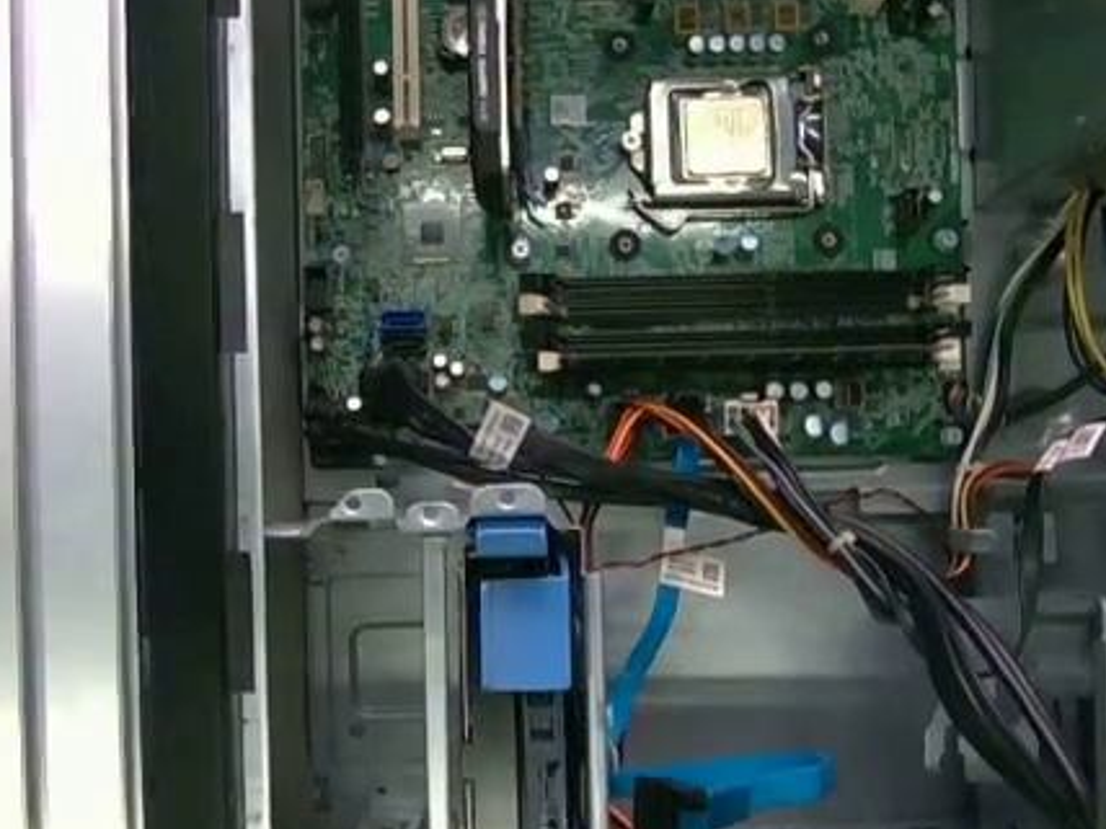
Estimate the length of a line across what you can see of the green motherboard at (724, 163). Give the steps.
Actual size ≈ 24.5 cm
Edges: (306, 163), (962, 163)
Apparent size = 962 − 306 = 656 px
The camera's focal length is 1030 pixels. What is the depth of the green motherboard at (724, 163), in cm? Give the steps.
Distance = focal length × actual size ÷ apparent size = 1030 × 24.5 ÷ 656 = 38.5 cm
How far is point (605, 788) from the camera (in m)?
0.251
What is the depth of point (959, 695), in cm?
27.8
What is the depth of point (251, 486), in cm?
23.1
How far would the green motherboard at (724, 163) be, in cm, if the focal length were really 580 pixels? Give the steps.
Distance = focal length × actual size ÷ apparent size = 580 × 24.5 ÷ 656 = 21.7 cm
